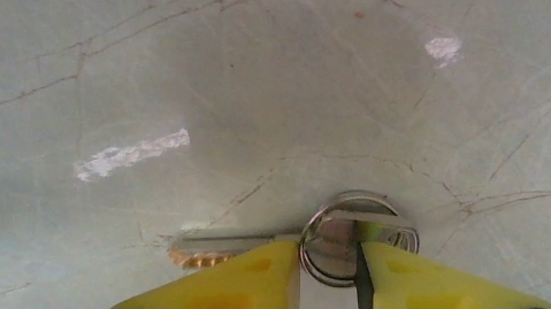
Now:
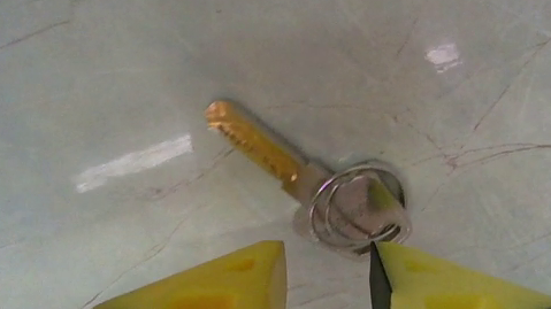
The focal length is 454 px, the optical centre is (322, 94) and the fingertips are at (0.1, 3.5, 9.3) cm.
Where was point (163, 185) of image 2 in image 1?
[173, 231]
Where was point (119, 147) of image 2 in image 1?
[128, 196]
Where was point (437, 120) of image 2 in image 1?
[453, 168]
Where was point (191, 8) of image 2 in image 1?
[204, 63]
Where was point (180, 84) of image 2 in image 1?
[191, 136]
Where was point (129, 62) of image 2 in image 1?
[140, 115]
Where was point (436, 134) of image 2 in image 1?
[452, 183]
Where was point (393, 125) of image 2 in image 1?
[409, 174]
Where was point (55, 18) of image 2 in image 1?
[64, 73]
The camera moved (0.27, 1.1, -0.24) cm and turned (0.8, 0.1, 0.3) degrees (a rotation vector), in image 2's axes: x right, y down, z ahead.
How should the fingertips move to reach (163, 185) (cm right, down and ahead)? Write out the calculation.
Match in image 1: (173, 231)
Lens distortion: small
Without the rotation = (173, 231) rotated by (-0.8, -0.1, -0.3) degrees = (172, 239)
Shift in y = 239 - 185 = 54 px
Pixels from centre = 239 - 94 = 145 px
Depth = (focal length * move down - pixels from centre * move ahead) / shift = (454 * 1.1 - 145 * (-0.24)) / 54 = (499.4 - (-34.8)) / 54 = 534.2 / 54 = 9.9 cm
Right of the camera = (x - centre x) * depth / focal length = (163 - 322) * 9.9 / 454 = -3.5 cm
Down from the camera = (y - centre y) * depth / focal length = (185 - 94) * 9.9 / 454 = 2.0 cm
Offset = (right, down, depth) - fingertips = (-3.5, 2.0, 9.9) - (0.1, 3.5, 9.3) = (-3.6, -1.5, 0.6) cm
If I closed now, would that point be between the fingertips? maybe
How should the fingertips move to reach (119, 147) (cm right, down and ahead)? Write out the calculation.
Match in image 1: (128, 196)
Lens distortion: small
Without the rotation = (128, 196) rotated by (-0.8, -0.1, -0.3) degrees = (127, 204)
Shift in y = 204 - 147 = 57 px
Pixels from centre = 204 - 94 = 110 px
Depth = (focal length * move down - pixels from centre * move ahead) / shift = (454 * 1.1 - 110 * (-0.24)) / 57 = (499.4 - (-26.4)) / 57 = 525.8 / 57 = 9.2 cm
Right of the camera = (x - centre x) * depth / focal length = (119 - 322) * 9.2 / 454 = -4.1 cm
Down from the camera = (y - centre y) * depth / focal length = (147 - 94) * 9.2 / 454 = 1.1 cm
Offset = (right, down, depth) - fingertips = (-4.1, 1.1, 9.2) - (0.1, 3.5, 9.3) = (-4.2, -2.4, -0.1) cm
If I closed now, would that point be between the fingertips? no
